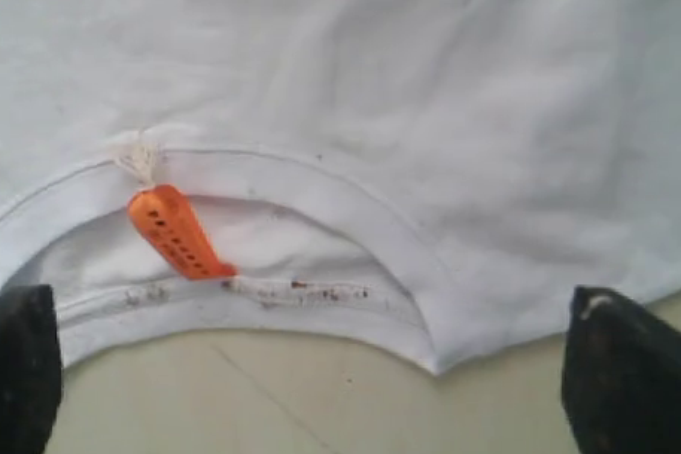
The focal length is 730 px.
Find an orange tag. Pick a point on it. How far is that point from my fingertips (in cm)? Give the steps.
Where the fingertips would meet: pixel (318, 339), depth ~ 12.0 cm
Orange tag: pixel (164, 218), depth ~ 24.7 cm
Forward = object depth - fingertip depth = 24.7 - 12.0 = 12.7 cm
Right of the fingertips ~ -5.0 cm
Down from the fingertips ~ -0.7 cm
Distance = sqrt(forward**2 + right**2 + down**2) = sqrt(12.7**2 + (-5.0)**2 + (-0.7)**2) = 13.7 cm
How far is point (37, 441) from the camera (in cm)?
11.4
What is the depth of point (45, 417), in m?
0.116
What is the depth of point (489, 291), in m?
0.261
